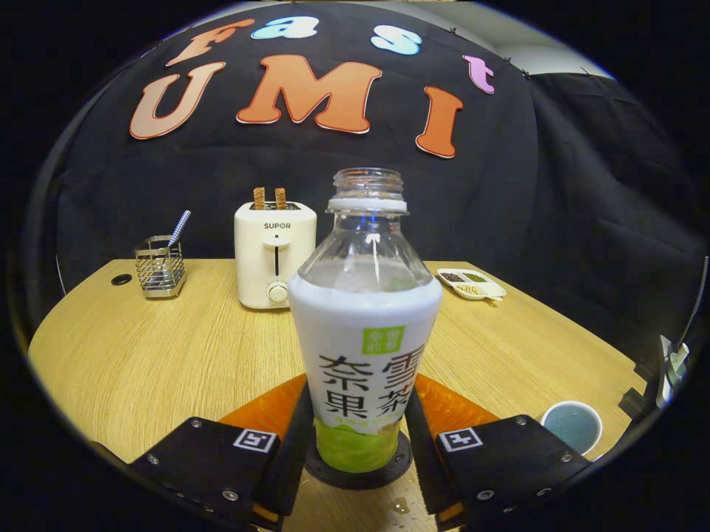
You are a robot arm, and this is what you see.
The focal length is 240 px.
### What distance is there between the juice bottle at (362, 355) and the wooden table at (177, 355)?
20.4 cm.

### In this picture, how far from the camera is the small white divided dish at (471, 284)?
49.8 cm.

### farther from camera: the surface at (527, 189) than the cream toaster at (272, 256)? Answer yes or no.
Yes.

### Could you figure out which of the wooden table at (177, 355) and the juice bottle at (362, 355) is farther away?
The wooden table.

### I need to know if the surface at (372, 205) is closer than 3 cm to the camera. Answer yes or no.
No.

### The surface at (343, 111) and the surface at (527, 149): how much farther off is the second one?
21.5 cm.

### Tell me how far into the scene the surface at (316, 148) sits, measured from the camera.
48.5 cm.

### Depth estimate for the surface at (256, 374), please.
17.5 cm.

